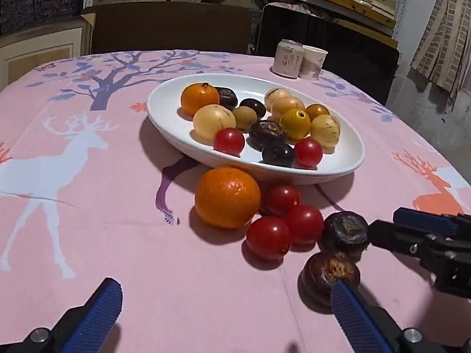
Hey, how wide's the orange fruit at 226,194? Report lengths in millimeters.
45
Which is the closer of the two, the paper cup or the orange fruit at 226,194?
orange fruit
